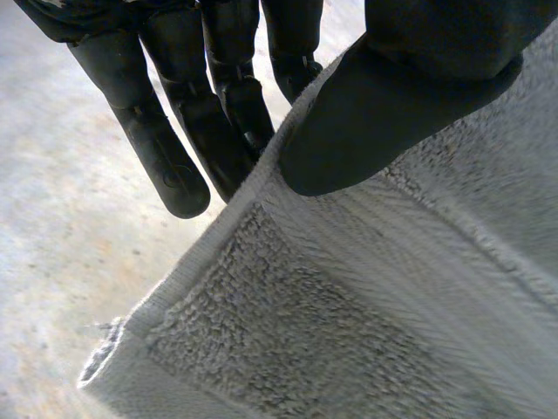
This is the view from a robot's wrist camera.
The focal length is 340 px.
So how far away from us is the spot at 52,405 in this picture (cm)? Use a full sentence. The distance between the lens and the spot at 52,405 is 47.7 cm.
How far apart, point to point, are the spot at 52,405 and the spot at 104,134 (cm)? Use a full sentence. The 3D distance between the spot at 52,405 and the spot at 104,134 comes to 48.9 cm.
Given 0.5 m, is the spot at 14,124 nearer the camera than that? no
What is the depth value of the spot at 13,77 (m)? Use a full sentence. The spot at 13,77 appears at a camera distance of 0.734 m.
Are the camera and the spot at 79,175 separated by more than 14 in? yes
